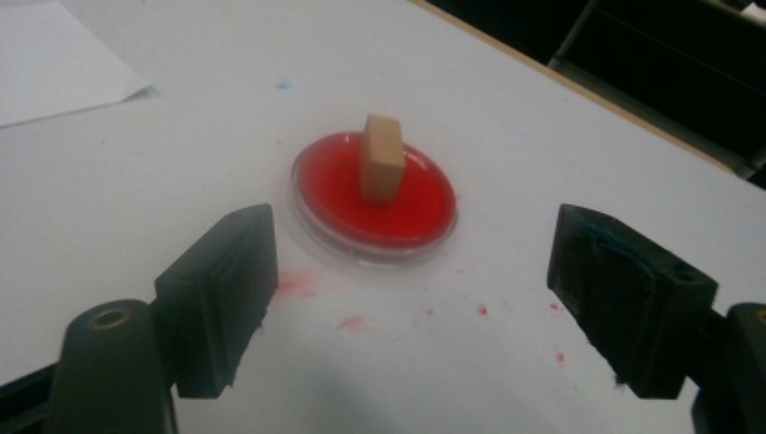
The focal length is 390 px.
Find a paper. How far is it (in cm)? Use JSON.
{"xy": [65, 76], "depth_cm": 19.5}
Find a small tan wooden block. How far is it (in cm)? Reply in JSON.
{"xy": [383, 163], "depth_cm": 15.7}
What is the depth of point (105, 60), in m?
0.214
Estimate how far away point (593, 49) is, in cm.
149.3
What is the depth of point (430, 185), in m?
0.196
